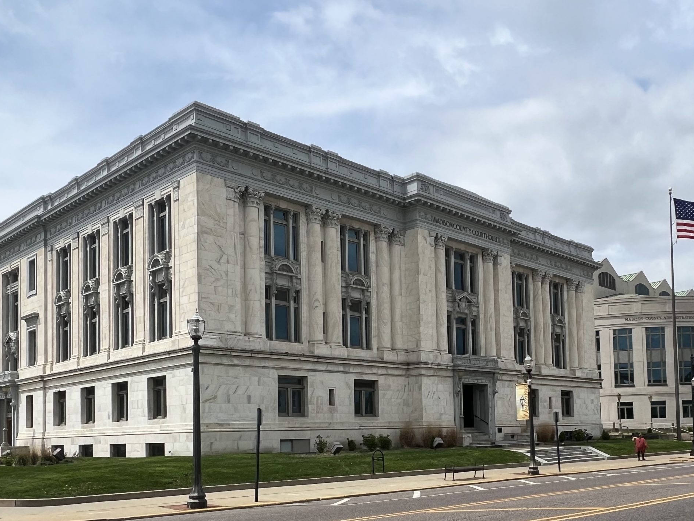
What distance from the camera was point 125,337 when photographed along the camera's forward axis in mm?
50362

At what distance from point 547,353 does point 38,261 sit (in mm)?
39702

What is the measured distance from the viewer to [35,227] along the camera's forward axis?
60480mm

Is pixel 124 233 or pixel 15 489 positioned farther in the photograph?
pixel 124 233

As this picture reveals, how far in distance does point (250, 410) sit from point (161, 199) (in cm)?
1257

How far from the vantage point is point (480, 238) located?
6162 centimetres

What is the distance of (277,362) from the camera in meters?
47.1

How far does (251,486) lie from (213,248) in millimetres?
15195

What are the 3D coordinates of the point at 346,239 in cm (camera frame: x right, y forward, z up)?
(-4, 5338, 128)

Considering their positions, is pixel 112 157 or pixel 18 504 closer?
pixel 18 504

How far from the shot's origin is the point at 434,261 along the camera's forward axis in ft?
188

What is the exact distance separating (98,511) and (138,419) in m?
21.6

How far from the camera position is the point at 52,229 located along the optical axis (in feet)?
194

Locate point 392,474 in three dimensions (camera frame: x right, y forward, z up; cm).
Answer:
(202, 3842, -949)

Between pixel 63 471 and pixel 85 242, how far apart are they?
2293cm

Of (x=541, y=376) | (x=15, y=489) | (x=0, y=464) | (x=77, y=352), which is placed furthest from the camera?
(x=541, y=376)

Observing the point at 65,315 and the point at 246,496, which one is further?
the point at 65,315

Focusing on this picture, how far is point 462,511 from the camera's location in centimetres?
2170

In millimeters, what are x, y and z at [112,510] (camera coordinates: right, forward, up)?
(-6907, 25826, -7389)

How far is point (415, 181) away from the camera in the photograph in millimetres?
56526

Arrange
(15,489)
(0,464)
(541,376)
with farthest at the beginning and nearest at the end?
1. (541,376)
2. (0,464)
3. (15,489)

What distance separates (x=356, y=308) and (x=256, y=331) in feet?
31.1

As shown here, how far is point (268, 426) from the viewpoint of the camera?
46.2 m
